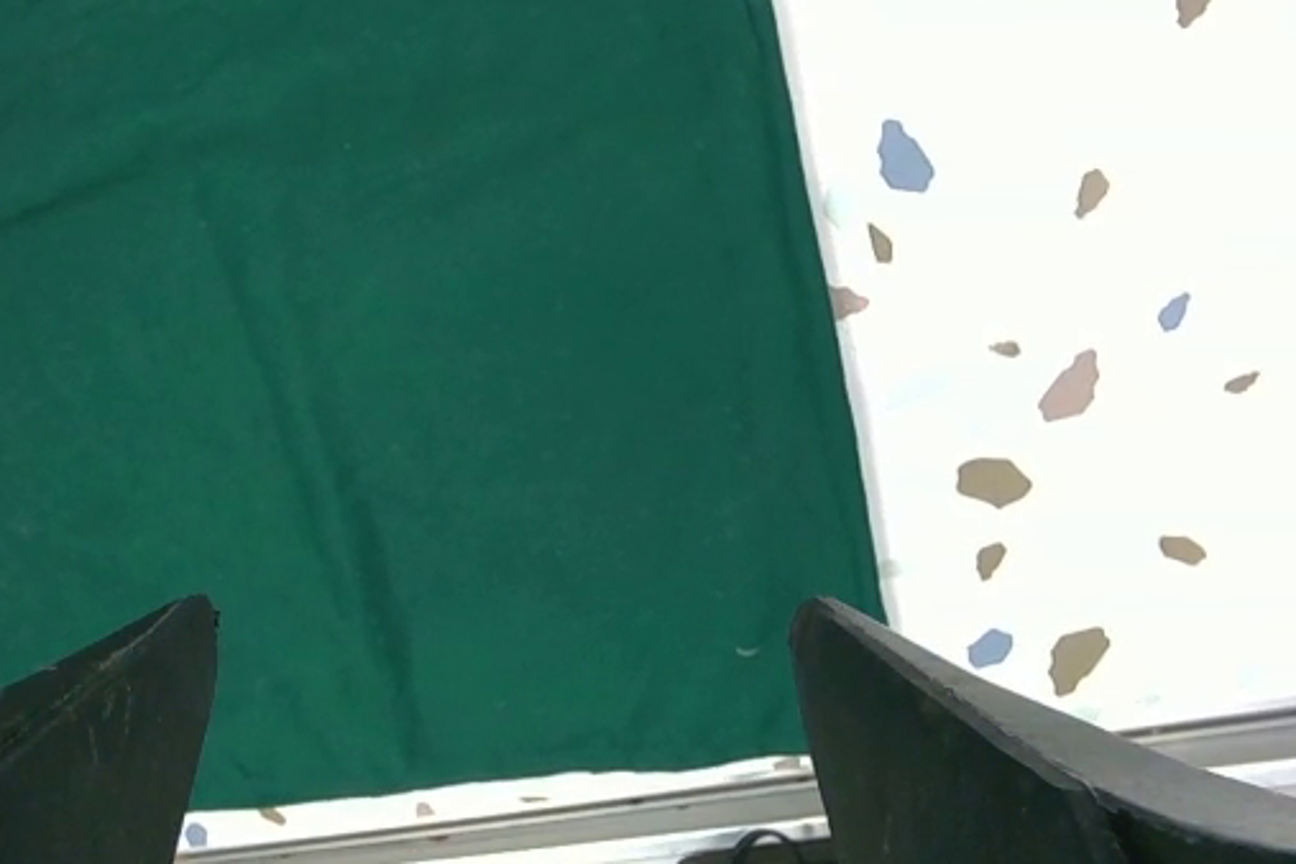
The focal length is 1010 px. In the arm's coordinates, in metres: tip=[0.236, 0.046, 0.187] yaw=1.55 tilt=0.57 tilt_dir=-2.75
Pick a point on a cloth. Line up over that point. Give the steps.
Cloth: at (313, 249)
Where the gripper would land: (651, 360)
Gap right in the picture: about -0.109 m
Gap up in the picture: about 0.031 m
Picture right, in the arm's axes = (cos(yaw), sin(yaw)) = (cos(1.55), sin(1.55)) = (0.021, 1.000)
Picture up, in the arm's axes = (-sin(yaw), cos(yaw)) = (-1.000, 0.021)
Move = gap right * picture right + gap up * picture up = -0.109 * (0.021, 1.000) + 0.031 * (-1.000, 0.021) = (-0.033, -0.108) m
Target = tip + move = (0.236, 0.046) + (-0.033, -0.108) = (0.203, -0.062) m
Length of the move = sqrt((-0.033)^2 + (-0.108)^2) = 0.113 m
Lined up before moving (within 0.02 m)? 0.113 >= 0.02, so no
